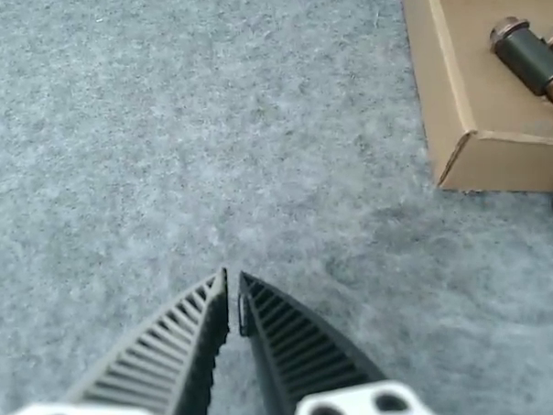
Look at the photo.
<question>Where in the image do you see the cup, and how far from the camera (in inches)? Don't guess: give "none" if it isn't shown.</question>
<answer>none</answer>
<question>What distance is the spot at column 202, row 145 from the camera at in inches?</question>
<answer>9.0 inches</answer>
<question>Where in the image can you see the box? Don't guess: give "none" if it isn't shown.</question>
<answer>column 459, row 128</answer>
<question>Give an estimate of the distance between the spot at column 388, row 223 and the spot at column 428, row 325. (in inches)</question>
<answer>1.9 inches</answer>
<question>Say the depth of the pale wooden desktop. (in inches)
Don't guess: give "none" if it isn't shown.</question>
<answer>none</answer>
